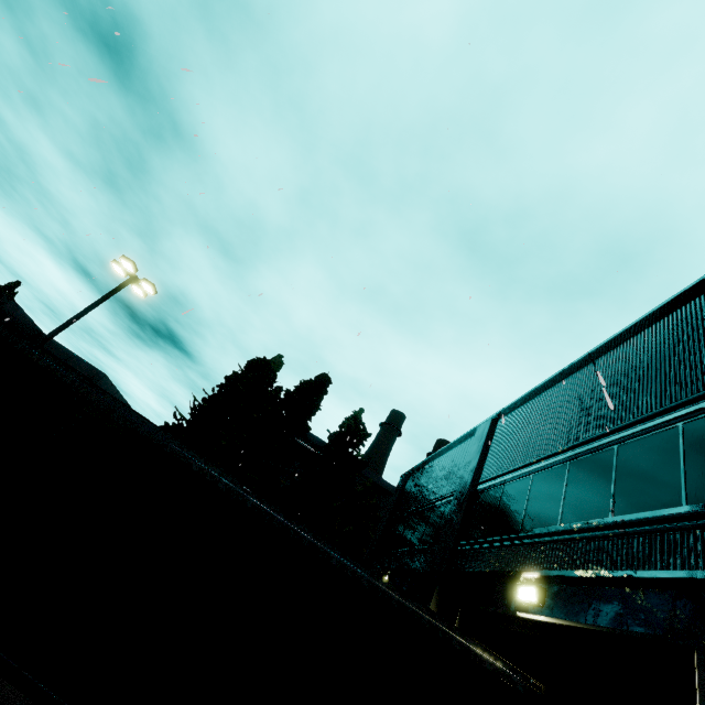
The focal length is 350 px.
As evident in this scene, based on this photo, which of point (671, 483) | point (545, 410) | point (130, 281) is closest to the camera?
point (671, 483)

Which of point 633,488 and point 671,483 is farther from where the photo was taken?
point 633,488

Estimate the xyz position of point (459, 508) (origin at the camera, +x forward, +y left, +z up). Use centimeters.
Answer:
(1000, -305, -442)

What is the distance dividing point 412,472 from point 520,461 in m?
9.59

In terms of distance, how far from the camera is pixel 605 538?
17.4 ft

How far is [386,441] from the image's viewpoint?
47.1 meters

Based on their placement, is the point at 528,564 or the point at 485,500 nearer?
the point at 528,564

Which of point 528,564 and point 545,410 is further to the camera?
point 545,410

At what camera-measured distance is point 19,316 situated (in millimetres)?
65312

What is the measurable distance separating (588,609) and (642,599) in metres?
0.84

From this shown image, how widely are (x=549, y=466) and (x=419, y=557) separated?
19.1ft

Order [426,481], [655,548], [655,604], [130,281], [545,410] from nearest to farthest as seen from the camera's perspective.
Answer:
[655,604] < [655,548] < [545,410] < [426,481] < [130,281]

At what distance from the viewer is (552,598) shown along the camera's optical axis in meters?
5.57

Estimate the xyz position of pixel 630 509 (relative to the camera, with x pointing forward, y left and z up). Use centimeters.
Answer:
(533, -421, -237)

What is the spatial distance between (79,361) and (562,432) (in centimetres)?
8580

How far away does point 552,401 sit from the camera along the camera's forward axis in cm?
905

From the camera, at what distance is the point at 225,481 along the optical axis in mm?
4723

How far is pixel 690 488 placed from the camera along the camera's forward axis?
468 centimetres

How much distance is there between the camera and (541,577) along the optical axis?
18.9 ft

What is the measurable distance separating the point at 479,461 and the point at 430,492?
390cm

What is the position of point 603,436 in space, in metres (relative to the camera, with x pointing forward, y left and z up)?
(6.58, -4.68, -1.57)

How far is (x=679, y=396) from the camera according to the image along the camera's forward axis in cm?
552

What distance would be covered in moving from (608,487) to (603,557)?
128 cm
